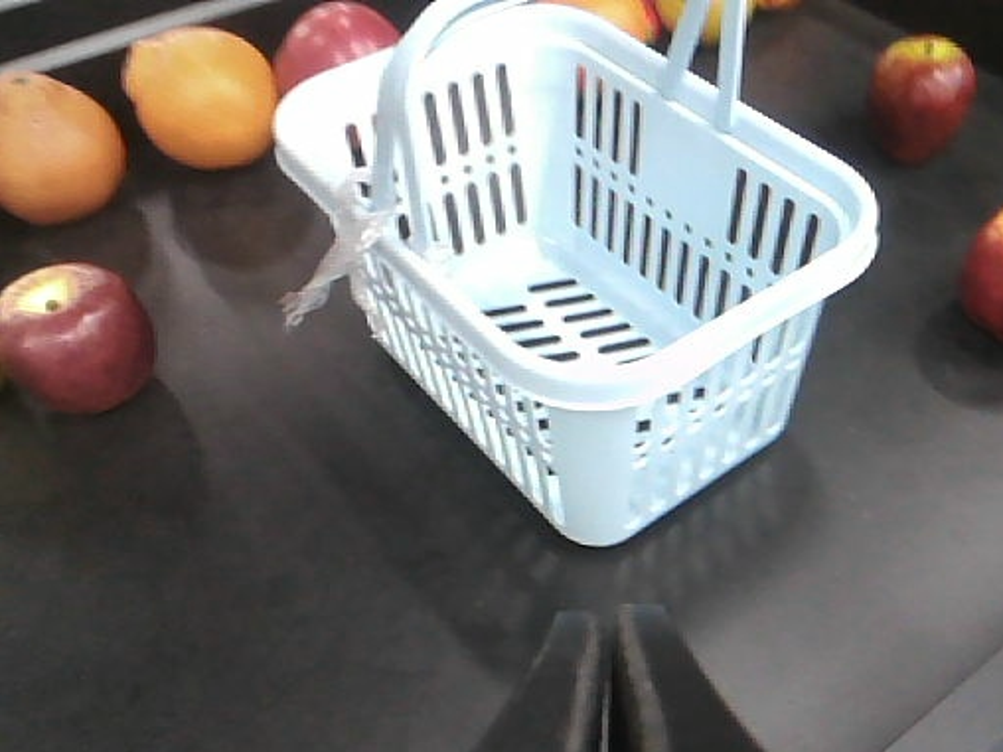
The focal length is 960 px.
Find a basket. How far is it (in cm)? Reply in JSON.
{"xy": [587, 245], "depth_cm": 62.1}
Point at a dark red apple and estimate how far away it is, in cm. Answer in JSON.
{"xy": [334, 34], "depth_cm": 66.0}
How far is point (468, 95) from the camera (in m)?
0.542
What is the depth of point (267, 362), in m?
0.583
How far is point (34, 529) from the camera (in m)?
0.504
